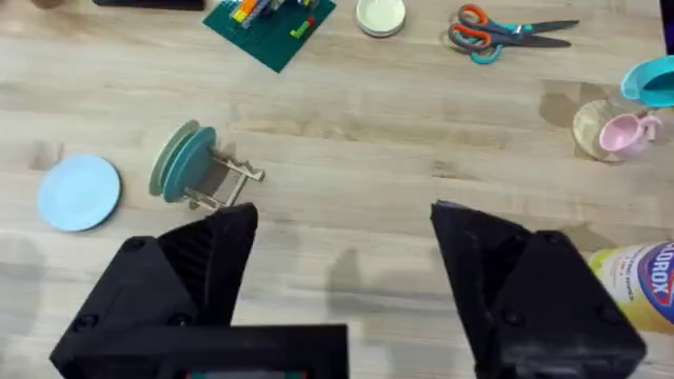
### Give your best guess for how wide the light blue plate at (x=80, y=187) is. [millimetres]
121

